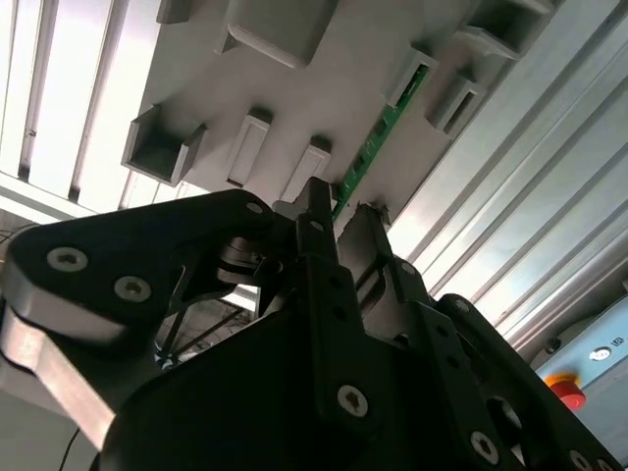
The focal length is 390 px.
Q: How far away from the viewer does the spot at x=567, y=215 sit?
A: Estimated at 12.5 inches.
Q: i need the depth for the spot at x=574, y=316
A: Maybe 14.7 inches.
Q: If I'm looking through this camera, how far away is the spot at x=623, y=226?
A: The depth is 12.6 inches.
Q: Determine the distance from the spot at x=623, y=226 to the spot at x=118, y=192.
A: Roughly 16.5 inches in a straight line.
